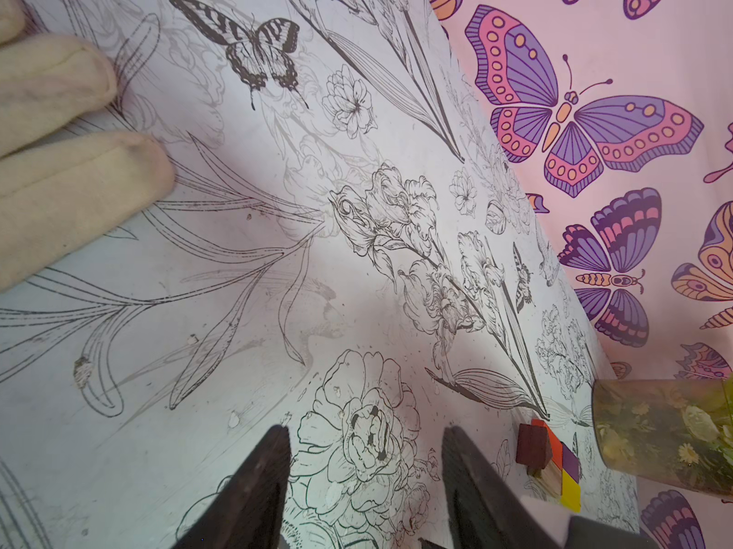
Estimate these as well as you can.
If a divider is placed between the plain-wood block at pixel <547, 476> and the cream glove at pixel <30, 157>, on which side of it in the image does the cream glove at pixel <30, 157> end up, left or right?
left
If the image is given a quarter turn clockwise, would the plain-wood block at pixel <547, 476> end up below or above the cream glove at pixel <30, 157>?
below
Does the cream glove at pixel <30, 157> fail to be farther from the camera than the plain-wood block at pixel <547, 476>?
yes
